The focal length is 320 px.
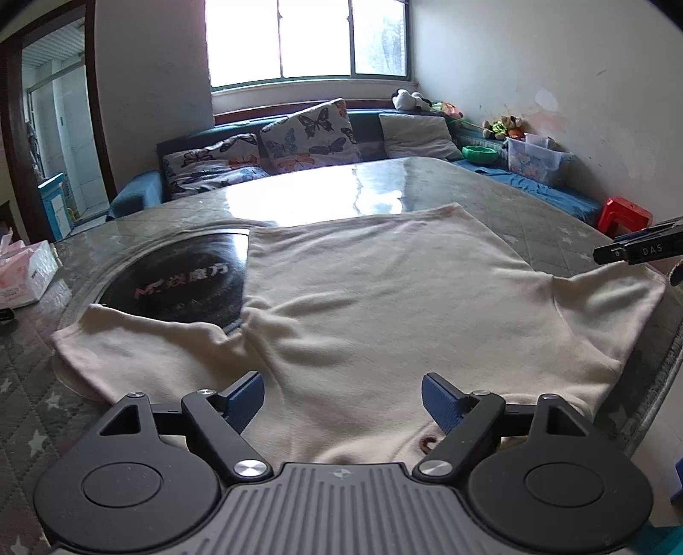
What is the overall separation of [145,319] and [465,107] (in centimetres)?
295.3

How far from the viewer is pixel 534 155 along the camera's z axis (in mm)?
1627

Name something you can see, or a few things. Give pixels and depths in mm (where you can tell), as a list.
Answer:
- tissue box (25,273)
- bright window (307,38)
- dark round plate (179,281): 312 mm
- sofa stand butterfly cushions (311,132): 1838 mm
- blue sofa (141,192): 1176 mm
- large table (490,188): 537 mm

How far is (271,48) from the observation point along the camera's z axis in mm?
2115

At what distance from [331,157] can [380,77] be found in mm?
1559

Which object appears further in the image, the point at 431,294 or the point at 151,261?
the point at 151,261

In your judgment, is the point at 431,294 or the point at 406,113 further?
the point at 406,113

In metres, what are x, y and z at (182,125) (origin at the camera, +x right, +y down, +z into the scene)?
(-1.049, -1.150, 1.657)

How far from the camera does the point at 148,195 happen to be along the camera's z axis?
1.205 meters

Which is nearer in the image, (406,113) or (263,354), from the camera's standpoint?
(263,354)

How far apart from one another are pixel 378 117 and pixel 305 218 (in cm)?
207.8

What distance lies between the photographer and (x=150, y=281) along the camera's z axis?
0.317 meters

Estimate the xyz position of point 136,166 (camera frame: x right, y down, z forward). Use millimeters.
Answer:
(-1371, -890, 1642)

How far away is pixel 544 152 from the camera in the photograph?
1.549m

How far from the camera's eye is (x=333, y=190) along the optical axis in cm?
51.7

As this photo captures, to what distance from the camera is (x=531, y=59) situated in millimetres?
1460

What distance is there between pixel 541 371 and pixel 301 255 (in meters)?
0.250

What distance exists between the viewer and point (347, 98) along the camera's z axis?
2541 millimetres
